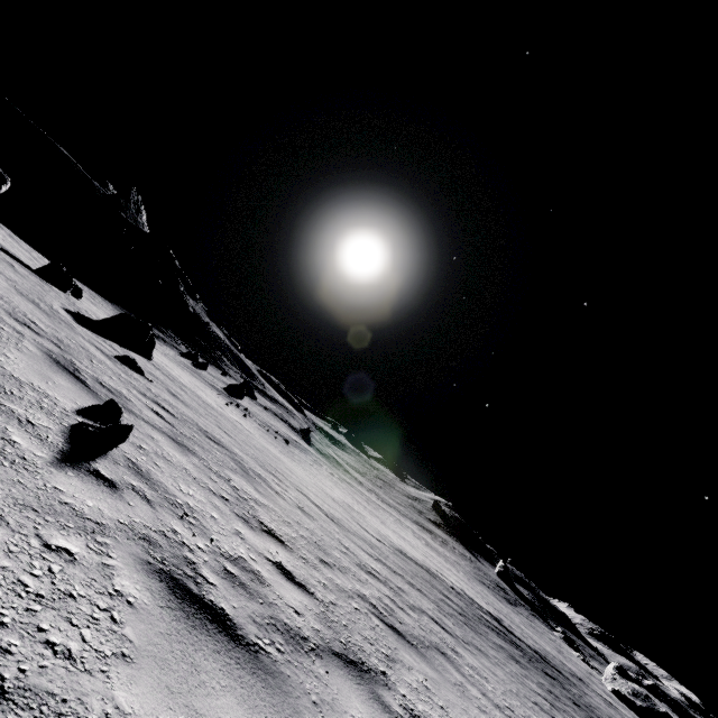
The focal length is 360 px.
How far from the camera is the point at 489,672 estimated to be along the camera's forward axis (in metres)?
7.65

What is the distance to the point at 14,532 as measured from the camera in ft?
5.69

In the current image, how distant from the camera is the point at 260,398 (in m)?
51.5

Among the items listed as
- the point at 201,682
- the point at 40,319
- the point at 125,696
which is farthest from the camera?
the point at 40,319

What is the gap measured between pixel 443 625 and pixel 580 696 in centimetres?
1297

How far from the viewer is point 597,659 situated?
5597 centimetres

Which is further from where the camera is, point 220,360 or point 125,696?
point 220,360

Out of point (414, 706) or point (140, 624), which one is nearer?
point (140, 624)

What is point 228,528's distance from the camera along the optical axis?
395 cm

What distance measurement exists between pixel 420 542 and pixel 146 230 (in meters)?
75.3

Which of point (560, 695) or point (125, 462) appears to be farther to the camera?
point (560, 695)

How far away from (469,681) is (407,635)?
143 centimetres

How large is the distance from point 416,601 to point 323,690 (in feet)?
25.0

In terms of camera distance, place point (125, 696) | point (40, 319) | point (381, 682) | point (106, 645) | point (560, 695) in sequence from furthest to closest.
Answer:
point (560, 695) → point (40, 319) → point (381, 682) → point (106, 645) → point (125, 696)

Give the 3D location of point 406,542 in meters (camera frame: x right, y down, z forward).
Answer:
(2.93, 11.29, 22.09)

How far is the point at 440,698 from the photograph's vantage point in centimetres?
412

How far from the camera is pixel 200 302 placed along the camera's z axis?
76.9 m

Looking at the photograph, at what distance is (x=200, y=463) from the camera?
5.62m

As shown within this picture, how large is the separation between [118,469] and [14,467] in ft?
3.66

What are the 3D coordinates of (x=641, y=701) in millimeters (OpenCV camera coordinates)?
(24696, 29998, 31422)

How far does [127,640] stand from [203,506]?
2463 mm

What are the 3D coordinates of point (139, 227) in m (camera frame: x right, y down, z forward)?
(-41.58, -24.99, 68.06)

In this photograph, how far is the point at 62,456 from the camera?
2.71 metres
